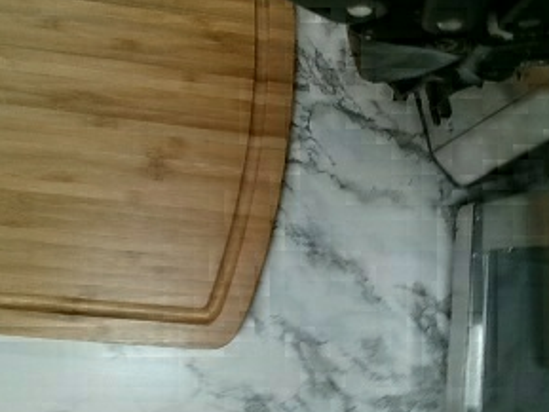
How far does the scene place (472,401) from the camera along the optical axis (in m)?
0.34

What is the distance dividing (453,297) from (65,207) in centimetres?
24.2

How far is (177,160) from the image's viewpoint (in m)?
0.37

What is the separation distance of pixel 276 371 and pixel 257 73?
0.636 feet

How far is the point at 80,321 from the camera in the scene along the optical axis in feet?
1.18

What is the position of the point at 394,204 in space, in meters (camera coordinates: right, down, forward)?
(0.082, -0.001, 0.399)

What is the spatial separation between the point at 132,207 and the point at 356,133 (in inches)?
6.18

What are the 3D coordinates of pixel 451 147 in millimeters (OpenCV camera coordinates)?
(108, -36, 351)

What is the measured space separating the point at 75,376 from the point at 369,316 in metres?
0.19

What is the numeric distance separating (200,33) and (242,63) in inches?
1.30

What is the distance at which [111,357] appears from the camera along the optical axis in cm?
37.2

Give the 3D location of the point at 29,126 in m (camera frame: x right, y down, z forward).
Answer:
(-0.148, -0.049, 0.369)

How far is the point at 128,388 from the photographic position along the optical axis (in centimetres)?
37.1

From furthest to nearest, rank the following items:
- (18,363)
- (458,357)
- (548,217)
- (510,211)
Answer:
(18,363), (458,357), (510,211), (548,217)

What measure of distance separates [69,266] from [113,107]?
10.1cm

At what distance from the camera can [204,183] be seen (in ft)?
1.22

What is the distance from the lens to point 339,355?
383mm

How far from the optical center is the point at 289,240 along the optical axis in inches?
15.35

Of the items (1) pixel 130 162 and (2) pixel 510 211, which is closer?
(2) pixel 510 211

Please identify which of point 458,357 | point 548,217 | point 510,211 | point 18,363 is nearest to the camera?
point 548,217

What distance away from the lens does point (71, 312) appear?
1.178 feet

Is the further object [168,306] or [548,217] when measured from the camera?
[168,306]

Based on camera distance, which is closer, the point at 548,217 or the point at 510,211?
the point at 548,217
